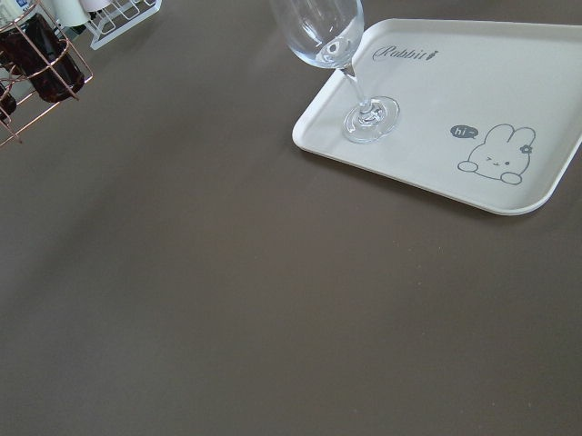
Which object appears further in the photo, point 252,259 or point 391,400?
point 252,259

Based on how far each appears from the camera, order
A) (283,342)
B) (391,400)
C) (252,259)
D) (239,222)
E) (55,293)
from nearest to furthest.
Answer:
(391,400) → (283,342) → (252,259) → (239,222) → (55,293)

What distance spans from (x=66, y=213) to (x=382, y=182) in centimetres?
57.8

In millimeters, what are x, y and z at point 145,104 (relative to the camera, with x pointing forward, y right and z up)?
(812, -282, 218)

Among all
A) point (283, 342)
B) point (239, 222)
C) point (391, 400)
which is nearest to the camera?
point (391, 400)

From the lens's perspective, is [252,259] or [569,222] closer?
[569,222]

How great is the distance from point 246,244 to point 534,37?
386 mm

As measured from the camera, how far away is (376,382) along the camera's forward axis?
0.35 meters

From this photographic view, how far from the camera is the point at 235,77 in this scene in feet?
2.31

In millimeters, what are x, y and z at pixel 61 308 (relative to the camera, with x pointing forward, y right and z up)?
(612, -336, -134)

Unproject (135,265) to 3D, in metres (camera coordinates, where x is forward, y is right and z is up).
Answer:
(0.578, -0.215, -0.067)

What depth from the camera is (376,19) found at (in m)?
0.59

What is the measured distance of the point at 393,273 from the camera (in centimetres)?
38.9

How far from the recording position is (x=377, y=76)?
0.53 meters

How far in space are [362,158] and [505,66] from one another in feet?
0.58

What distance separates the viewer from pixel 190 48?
84.4 centimetres

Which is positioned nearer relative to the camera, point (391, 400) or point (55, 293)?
point (391, 400)

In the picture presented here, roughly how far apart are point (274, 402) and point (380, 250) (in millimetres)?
173

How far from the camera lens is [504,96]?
426 millimetres

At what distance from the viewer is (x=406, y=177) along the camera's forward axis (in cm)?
43.3

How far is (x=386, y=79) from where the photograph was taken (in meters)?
0.52

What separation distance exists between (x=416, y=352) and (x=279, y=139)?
1.084 feet

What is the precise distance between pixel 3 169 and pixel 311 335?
3.163ft
